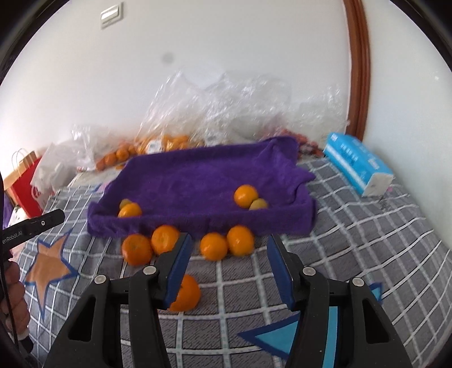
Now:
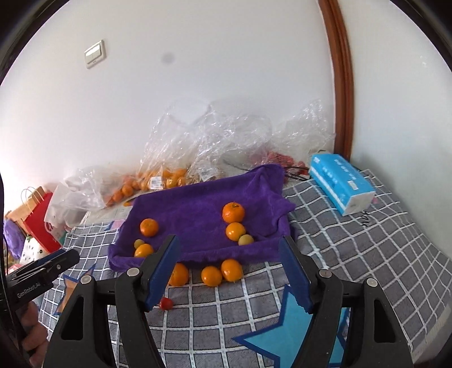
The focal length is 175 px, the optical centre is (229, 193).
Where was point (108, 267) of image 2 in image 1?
[85, 231]
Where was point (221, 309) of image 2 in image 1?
[224, 292]
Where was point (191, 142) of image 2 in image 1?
[199, 107]
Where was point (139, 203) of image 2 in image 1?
[132, 165]
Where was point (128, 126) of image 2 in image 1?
[133, 87]
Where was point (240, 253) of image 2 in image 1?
[252, 220]
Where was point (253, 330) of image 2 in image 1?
[268, 322]
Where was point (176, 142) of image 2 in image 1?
[183, 105]
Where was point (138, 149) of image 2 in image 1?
[140, 113]
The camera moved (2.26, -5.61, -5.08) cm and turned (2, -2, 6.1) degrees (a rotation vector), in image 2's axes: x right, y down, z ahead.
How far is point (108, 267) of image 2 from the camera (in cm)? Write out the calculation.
Match in image 1: (85, 231)
Lens distortion: too large to triangulate
Depth by eye ~ 27.6 cm
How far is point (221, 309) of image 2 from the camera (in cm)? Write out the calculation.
Match in image 1: (224, 292)
Lens distortion: too large to triangulate
Depth by eye ~ 20.9 cm
